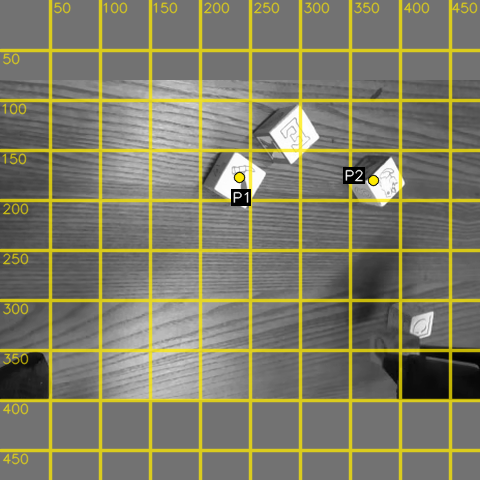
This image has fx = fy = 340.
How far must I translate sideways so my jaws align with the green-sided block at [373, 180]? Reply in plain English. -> Roughly 12.7 centimeters to the right for the green-sided block at [373, 180].
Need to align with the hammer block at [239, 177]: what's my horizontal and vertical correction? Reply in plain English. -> Needs 1.5 centimeters to the right and 1.5 centimeters up to point at the hammer block at [239, 177].
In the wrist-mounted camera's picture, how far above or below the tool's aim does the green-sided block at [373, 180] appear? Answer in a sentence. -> You need 0.4 centimeters up.
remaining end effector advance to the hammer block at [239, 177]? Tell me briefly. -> Roughly 16.7 centimeters.
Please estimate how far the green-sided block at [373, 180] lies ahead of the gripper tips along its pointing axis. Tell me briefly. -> Still 20.2 centimeters.
